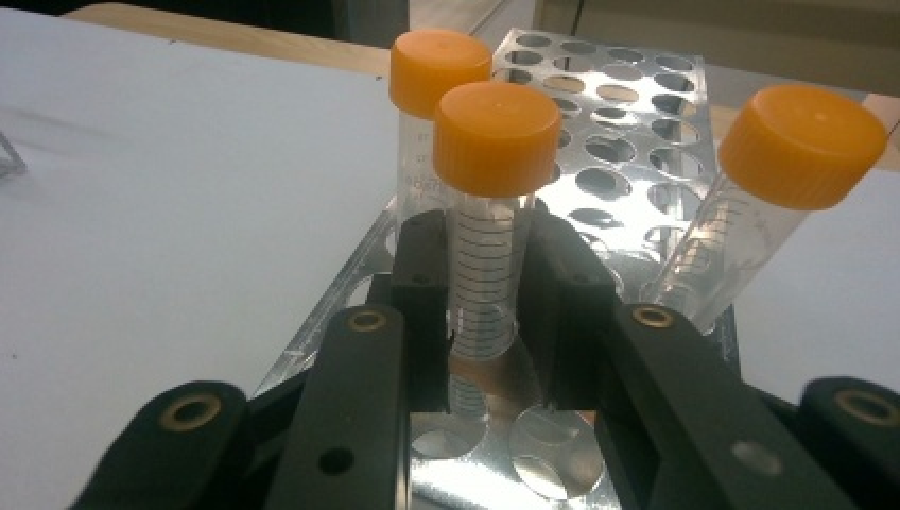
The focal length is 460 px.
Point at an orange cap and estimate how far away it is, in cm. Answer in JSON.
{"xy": [801, 147], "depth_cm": 7.0}
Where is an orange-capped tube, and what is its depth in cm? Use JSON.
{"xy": [497, 122], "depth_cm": 6.4}
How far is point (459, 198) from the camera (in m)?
0.072
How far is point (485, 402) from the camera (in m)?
0.086
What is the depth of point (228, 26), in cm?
48.4
